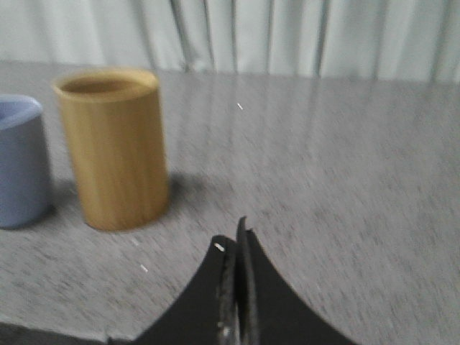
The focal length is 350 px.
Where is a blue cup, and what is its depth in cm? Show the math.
Pixel: (26, 197)
Edge pixels: (25, 95), (25, 224)
Size in pixels = 224 − 95 = 129 px
Real size ≈ 11.7 cm
Distance from the camera = focal length × real size / size in pixels = 350 × 11.7 / 129 = 31.7 cm
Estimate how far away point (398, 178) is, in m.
0.391
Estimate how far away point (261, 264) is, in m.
0.091
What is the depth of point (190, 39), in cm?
75.5
